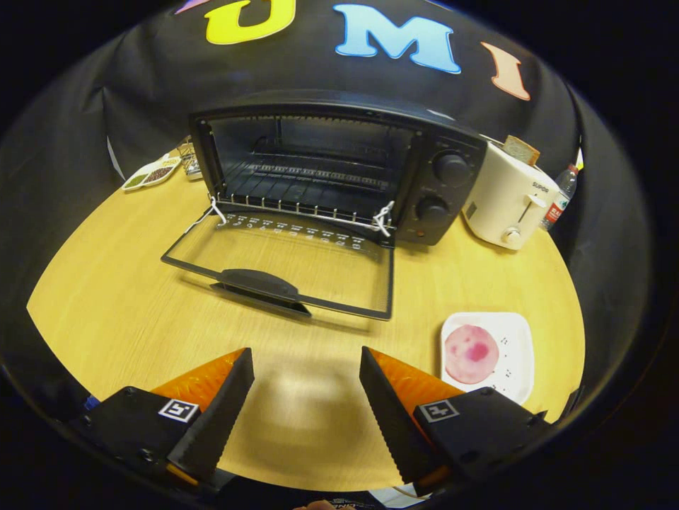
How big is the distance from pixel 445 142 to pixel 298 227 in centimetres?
23.7

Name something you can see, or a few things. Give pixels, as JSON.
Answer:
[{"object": "white pop-up toaster", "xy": [508, 201]}, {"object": "white square plate", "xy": [518, 339]}]

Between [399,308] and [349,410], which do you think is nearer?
[349,410]

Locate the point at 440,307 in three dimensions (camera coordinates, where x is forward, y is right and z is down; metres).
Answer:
(0.252, 0.126, 0.072)

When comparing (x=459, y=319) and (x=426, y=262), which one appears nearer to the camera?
(x=459, y=319)

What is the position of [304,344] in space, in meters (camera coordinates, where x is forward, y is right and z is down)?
(0.199, -0.031, 0.097)

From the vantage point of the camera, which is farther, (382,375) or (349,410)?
(349,410)

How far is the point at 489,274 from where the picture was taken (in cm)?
30.5

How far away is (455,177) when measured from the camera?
0.201 meters

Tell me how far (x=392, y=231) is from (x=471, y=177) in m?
0.129

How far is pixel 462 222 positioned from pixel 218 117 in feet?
1.435

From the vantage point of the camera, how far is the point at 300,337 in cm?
20.4

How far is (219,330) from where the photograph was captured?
0.633 feet

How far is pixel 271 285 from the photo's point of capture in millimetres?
205

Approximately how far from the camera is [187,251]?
26.2cm

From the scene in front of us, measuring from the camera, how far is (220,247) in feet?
0.914

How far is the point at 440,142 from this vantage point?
7.03 inches

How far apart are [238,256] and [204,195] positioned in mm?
207
